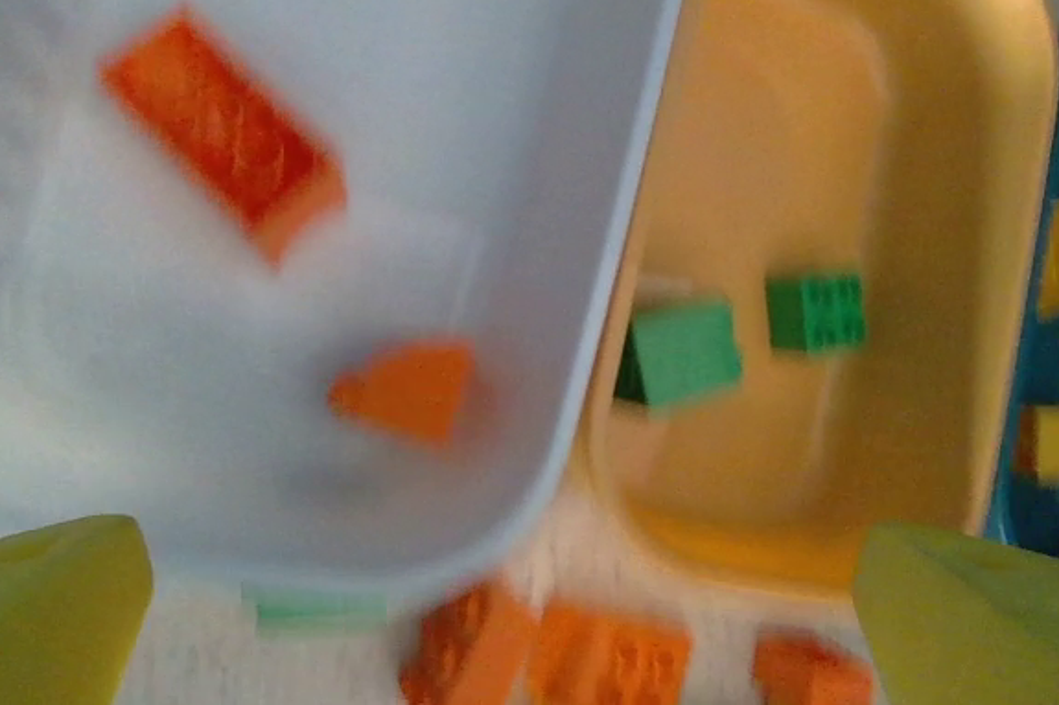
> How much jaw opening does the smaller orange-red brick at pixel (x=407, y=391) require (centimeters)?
It's about 3.1 cm across.
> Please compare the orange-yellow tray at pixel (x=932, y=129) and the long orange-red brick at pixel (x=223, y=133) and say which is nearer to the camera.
The long orange-red brick is nearer the lens.
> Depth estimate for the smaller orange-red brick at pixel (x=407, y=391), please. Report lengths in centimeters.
That's 20.5 cm.
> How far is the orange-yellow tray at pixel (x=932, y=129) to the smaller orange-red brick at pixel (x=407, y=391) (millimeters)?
Around 247 mm, point to point.
